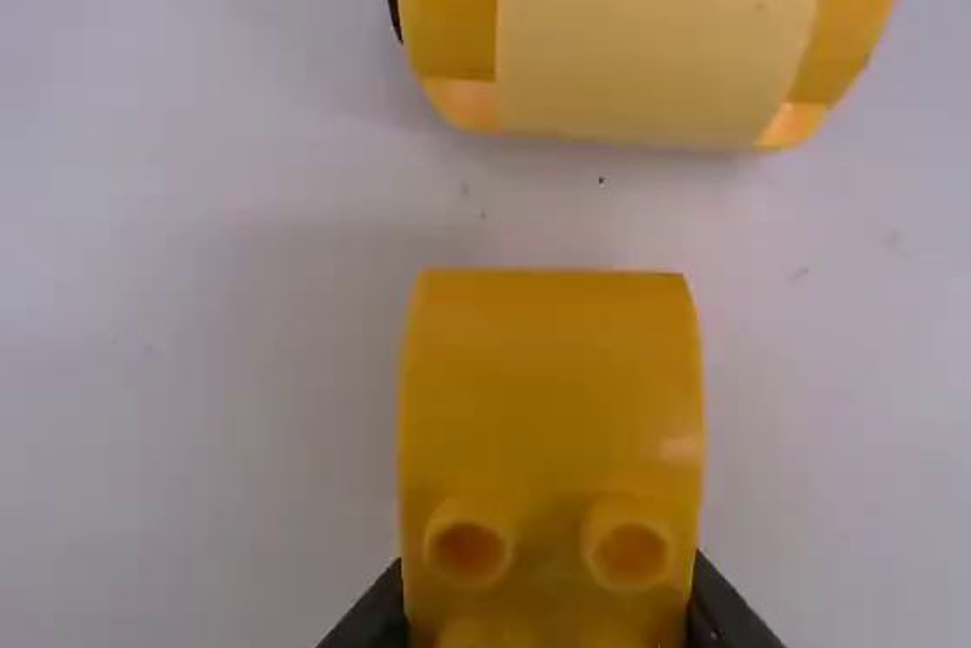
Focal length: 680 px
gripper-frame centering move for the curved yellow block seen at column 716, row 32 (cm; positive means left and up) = (-1.7, 7.0)
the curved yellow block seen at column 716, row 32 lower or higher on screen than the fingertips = higher
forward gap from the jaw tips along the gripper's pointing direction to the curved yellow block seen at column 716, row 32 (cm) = 0.7
